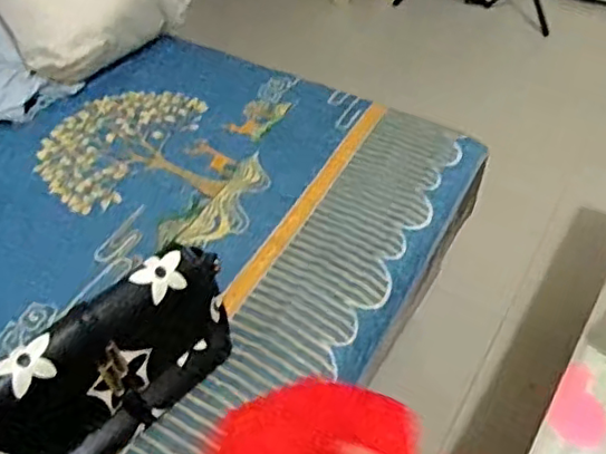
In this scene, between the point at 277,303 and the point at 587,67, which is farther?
the point at 587,67

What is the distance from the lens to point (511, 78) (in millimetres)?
2342

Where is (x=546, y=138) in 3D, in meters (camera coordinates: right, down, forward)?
(0.881, -0.328, 2.385)

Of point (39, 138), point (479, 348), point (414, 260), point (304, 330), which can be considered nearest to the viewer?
point (304, 330)

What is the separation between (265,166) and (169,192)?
6.02 inches

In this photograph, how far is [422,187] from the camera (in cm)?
96.7

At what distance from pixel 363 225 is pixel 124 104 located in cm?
47.7

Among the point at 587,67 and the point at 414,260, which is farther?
the point at 587,67

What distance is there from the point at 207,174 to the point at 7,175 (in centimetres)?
29.5

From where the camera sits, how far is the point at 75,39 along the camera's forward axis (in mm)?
1097

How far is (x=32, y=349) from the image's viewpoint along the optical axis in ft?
1.989

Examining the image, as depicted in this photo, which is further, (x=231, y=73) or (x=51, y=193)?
(x=231, y=73)

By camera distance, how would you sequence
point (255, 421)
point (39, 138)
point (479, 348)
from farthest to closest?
point (479, 348), point (39, 138), point (255, 421)

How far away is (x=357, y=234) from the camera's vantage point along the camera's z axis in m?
0.911

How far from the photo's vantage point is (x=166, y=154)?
39.96 inches

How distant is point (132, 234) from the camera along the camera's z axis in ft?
2.986

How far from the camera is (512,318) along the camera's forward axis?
1.338 meters

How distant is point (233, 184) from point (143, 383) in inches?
14.32

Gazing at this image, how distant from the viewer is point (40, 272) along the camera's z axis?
0.843 metres

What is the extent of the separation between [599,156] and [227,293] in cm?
194.9

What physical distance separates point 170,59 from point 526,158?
1.619 metres

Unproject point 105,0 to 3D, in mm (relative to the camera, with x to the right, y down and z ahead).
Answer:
(-350, -400, 1102)

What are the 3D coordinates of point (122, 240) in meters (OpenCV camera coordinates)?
(-0.247, 0.015, 0.900)
